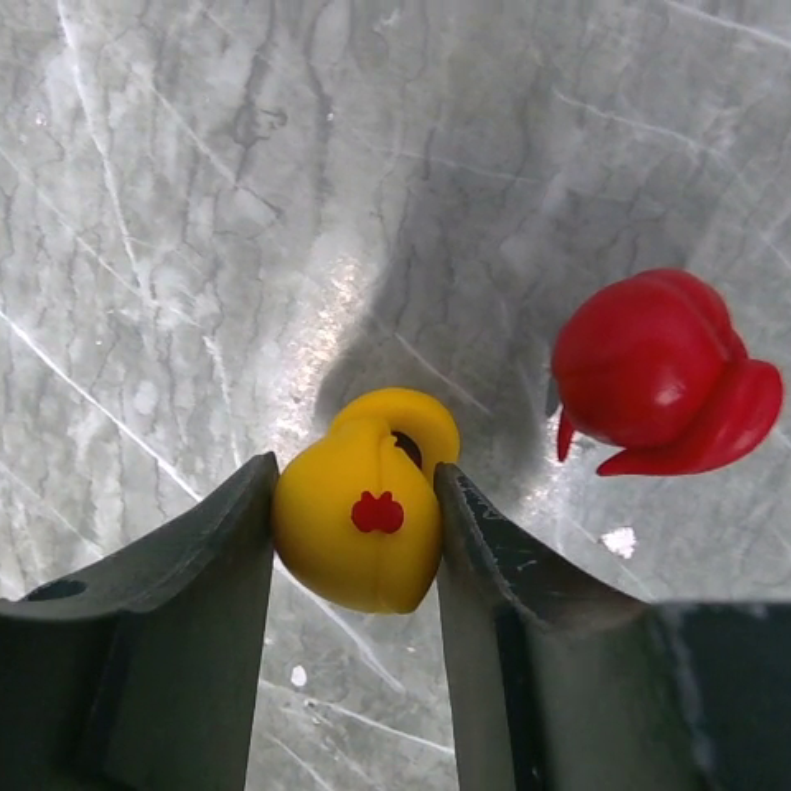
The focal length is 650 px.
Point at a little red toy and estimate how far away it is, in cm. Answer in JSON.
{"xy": [656, 374], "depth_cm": 10.6}
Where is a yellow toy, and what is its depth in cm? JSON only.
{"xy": [356, 519], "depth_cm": 12.0}
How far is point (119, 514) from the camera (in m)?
0.193
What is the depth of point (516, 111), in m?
0.141
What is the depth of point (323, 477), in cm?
12.6
